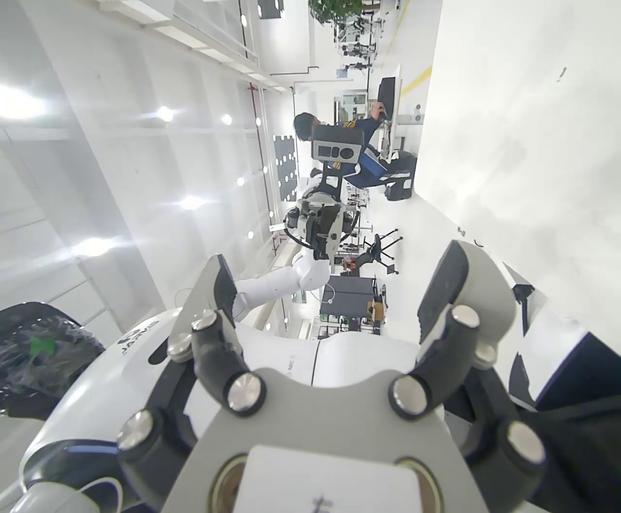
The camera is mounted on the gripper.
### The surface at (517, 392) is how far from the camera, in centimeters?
64

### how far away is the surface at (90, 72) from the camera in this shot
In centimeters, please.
318

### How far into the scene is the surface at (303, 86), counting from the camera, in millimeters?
6007

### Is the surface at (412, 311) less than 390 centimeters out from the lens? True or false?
true

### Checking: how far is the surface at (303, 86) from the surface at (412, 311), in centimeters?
637

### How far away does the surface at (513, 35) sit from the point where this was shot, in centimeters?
29

